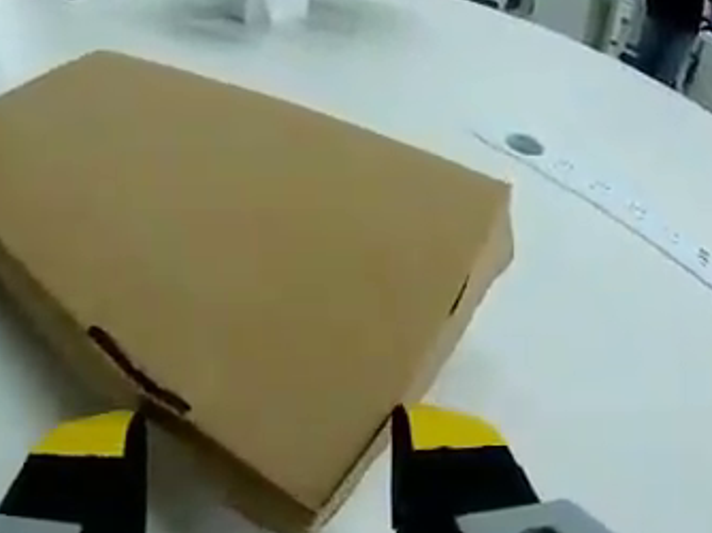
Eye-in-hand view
Please give distance of the point at (621, 210) from the point at (495, 197).
a: 885 millimeters b: 263 millimeters c: 483 millimeters
-> b: 263 millimeters
Depth of the point at (561, 86) from the viewer?
a: 266 millimeters b: 1149 millimeters c: 553 millimeters
-> c: 553 millimeters
Between the point at (263, 348) and the point at (561, 86), how far is it?
a: 994 millimeters b: 607 millimeters c: 1627 millimeters d: 371 millimeters
-> b: 607 millimeters
What's the length of the vector from the point at (574, 369) to the point at (280, 227)?
a: 194 millimeters b: 363 millimeters
-> a: 194 millimeters
Does the point at (280, 227) sit beyond the 90 millimeters mark from the camera?
a: No b: Yes
-> b: Yes
Pick the farther one: the point at (397, 86) or the point at (495, 197).
a: the point at (397, 86) b: the point at (495, 197)
-> a: the point at (397, 86)
